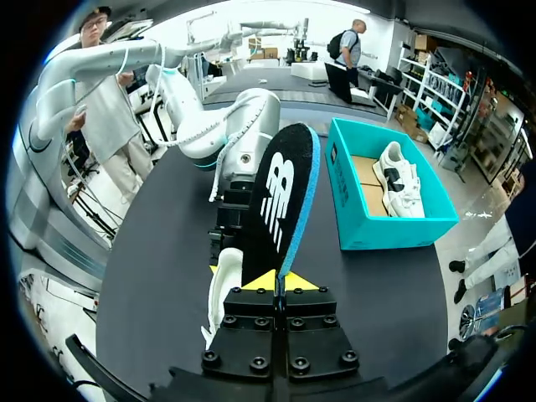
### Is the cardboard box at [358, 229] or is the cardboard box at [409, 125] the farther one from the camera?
the cardboard box at [409, 125]

